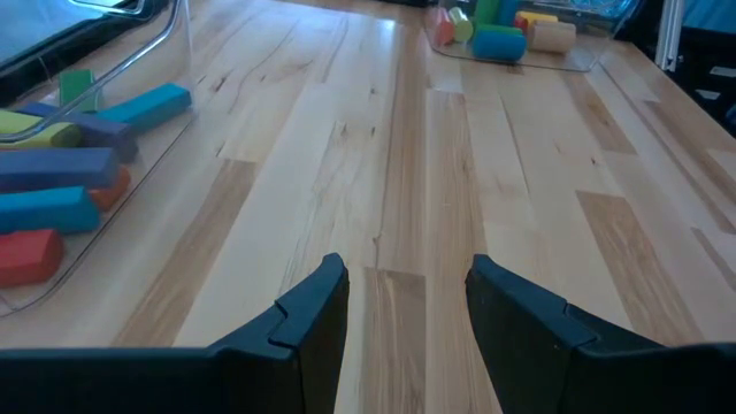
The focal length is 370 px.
(1) My fingers vs the block at pixel x=31, y=248: how far apart, left to right (cm)? Positive means right.
Solution: -19.2
(2) i need the depth for the block at pixel x=31, y=248
[cm]
Solution: 19.7
